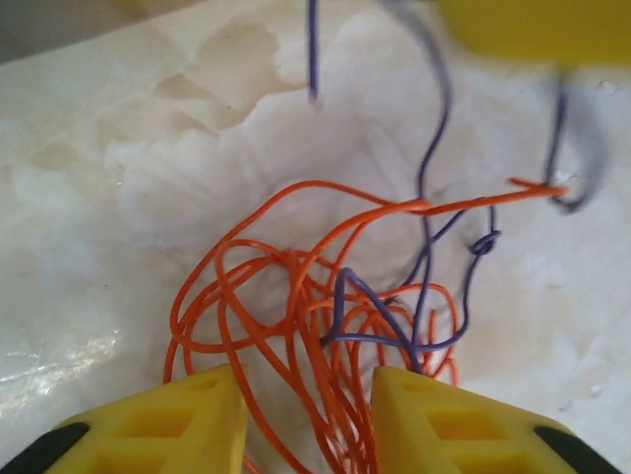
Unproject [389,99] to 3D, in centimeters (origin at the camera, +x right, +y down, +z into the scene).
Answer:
(2.5, -4.6, 13.4)

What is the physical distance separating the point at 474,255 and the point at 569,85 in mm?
89

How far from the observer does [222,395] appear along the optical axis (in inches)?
2.95

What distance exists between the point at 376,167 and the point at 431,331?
5.5 centimetres

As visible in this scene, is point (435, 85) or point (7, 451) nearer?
point (7, 451)

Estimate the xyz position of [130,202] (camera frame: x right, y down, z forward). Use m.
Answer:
(-0.048, -0.009, 0.103)

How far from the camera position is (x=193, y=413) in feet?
0.23

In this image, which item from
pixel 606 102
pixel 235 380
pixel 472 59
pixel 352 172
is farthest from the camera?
pixel 606 102

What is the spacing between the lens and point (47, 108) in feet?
0.32

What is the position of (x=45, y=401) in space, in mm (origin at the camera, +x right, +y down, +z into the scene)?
(-63, 38, 91)

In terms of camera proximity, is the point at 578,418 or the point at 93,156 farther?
the point at 578,418

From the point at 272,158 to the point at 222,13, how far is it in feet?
0.15

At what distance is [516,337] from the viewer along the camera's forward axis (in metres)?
0.14

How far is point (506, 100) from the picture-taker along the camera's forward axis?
5.97 inches

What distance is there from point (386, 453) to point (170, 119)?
9.9 centimetres

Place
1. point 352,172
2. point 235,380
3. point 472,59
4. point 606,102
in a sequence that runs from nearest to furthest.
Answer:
point 235,380 → point 352,172 → point 472,59 → point 606,102

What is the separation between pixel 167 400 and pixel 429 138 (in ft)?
0.37

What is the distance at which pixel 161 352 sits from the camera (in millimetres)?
101

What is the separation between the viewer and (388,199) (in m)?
0.13

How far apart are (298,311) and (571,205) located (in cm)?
12.0

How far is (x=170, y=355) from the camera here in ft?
0.33

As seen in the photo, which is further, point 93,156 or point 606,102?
point 606,102

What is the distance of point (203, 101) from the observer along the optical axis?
0.370ft
